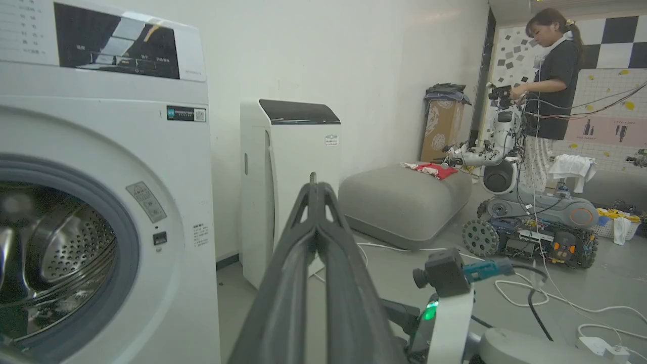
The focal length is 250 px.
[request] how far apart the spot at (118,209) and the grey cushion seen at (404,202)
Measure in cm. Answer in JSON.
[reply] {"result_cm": 127.5}
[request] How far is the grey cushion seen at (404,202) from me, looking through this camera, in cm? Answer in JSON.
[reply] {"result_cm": 138.1}
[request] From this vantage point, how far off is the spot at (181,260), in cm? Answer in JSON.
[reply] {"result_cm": 47.9}
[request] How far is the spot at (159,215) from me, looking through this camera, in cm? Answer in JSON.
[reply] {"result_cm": 44.0}
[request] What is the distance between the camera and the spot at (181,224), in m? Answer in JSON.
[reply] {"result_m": 0.463}
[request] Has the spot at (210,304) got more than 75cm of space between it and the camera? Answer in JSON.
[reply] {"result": false}
